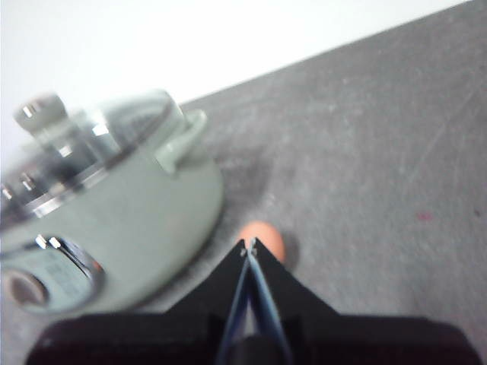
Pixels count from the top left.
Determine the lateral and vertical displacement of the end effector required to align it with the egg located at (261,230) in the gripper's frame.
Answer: Right 1.1 cm; down 7.4 cm
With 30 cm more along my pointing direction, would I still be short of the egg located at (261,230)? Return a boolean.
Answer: False
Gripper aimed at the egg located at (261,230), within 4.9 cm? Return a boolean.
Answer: False
